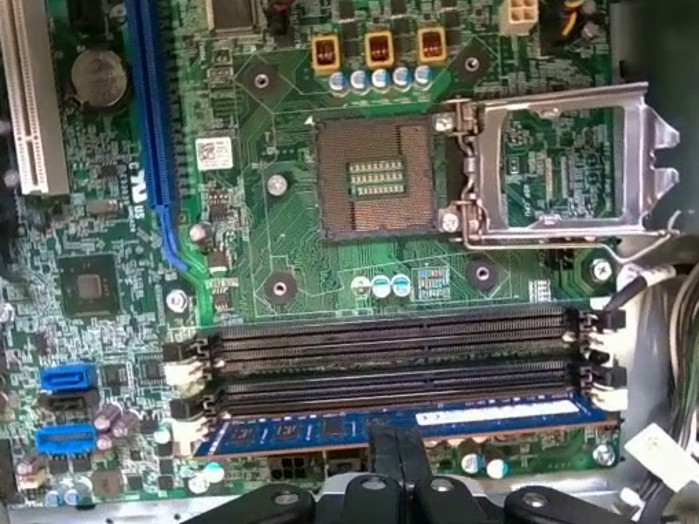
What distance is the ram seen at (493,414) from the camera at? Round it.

18 cm.

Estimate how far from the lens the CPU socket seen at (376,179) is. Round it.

20 cm.

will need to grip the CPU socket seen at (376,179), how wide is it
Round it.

4 cm.

